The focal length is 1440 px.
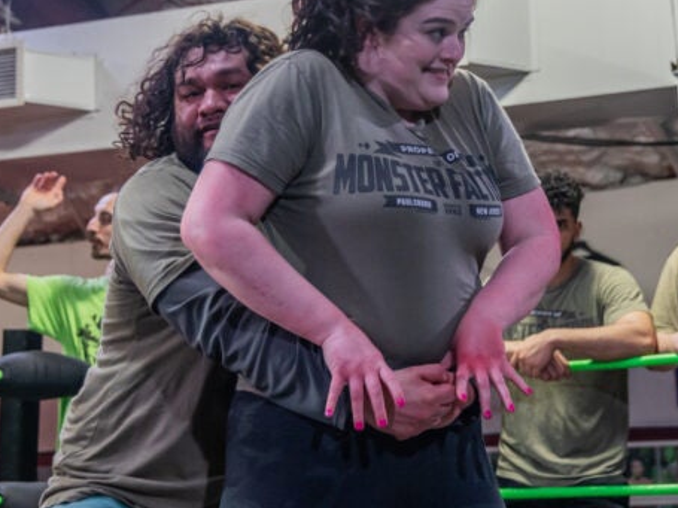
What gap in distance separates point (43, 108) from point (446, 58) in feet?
14.2

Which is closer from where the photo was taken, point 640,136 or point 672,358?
point 672,358

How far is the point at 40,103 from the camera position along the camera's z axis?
5.77 meters

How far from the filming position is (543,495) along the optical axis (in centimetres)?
322

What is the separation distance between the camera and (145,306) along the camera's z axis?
1.91 metres

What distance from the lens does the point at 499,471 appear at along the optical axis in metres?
3.83

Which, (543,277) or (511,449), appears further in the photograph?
(511,449)

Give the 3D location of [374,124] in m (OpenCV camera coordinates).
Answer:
(0.04, -0.15, 1.72)

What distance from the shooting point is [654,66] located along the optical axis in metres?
5.13

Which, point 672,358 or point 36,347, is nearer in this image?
point 672,358

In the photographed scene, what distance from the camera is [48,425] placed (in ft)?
22.7

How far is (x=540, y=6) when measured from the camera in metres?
5.36

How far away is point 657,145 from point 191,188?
173 inches

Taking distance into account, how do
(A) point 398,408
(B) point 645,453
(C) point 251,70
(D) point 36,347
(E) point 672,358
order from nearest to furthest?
(A) point 398,408
(C) point 251,70
(E) point 672,358
(D) point 36,347
(B) point 645,453

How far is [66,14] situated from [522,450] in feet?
12.2

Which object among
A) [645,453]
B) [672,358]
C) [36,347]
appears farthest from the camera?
[645,453]

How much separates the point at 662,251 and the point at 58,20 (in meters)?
2.92

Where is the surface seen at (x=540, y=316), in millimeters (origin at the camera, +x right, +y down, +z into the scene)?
(547, 170, 3905)

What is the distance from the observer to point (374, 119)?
1.73 metres

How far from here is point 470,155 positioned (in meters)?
1.79

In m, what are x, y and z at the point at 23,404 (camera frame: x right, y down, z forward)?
(-0.84, 0.40, 3.84)

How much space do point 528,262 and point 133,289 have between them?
20.5 inches

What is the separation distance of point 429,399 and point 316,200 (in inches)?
10.4
